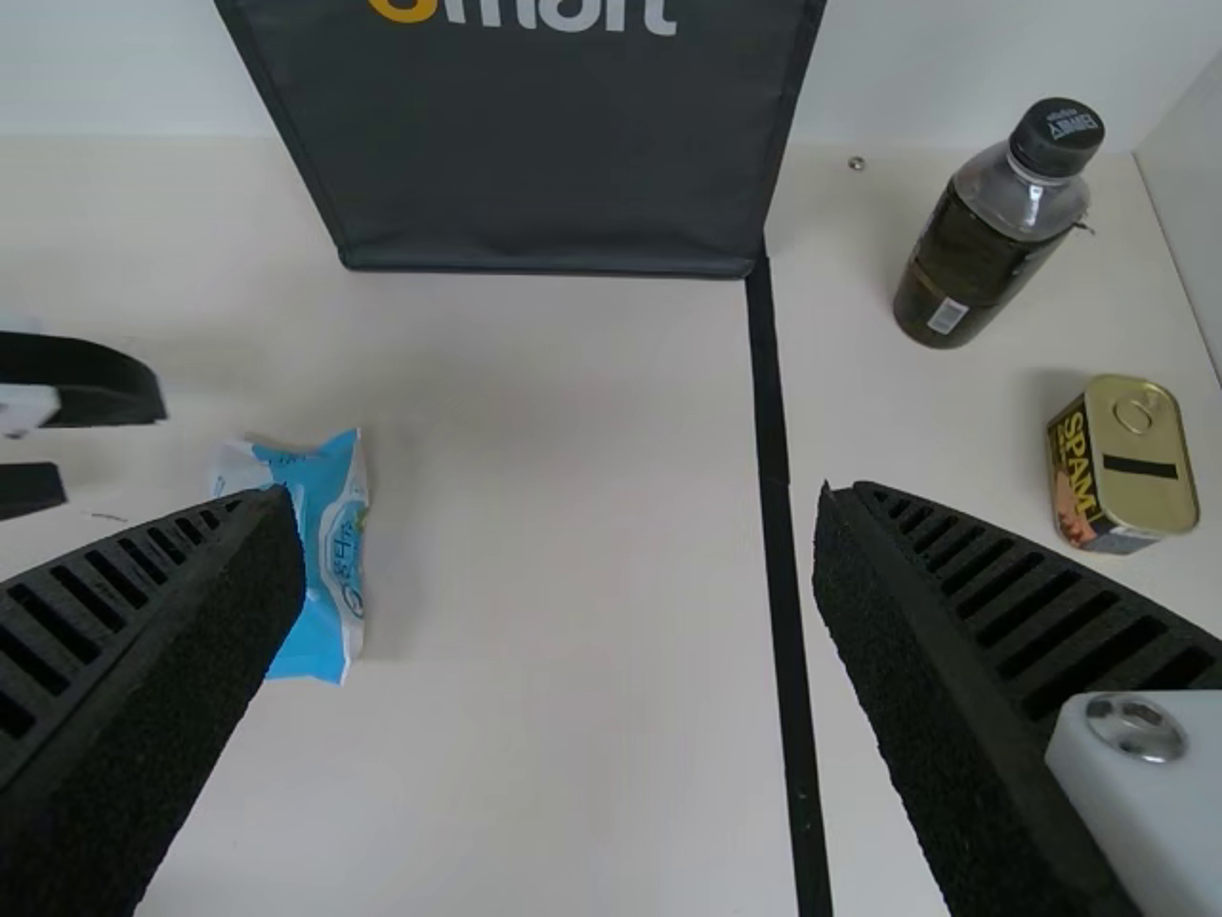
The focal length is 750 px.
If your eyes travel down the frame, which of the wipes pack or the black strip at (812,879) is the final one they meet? the black strip
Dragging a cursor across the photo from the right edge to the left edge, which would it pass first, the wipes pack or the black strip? the black strip
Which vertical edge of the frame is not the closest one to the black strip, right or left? left
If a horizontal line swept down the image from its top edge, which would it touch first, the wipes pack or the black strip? the wipes pack
